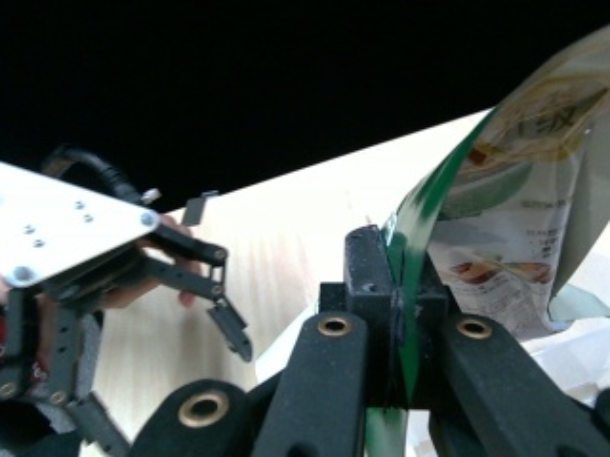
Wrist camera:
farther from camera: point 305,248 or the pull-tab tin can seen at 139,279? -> Pull-tab tin can not visible
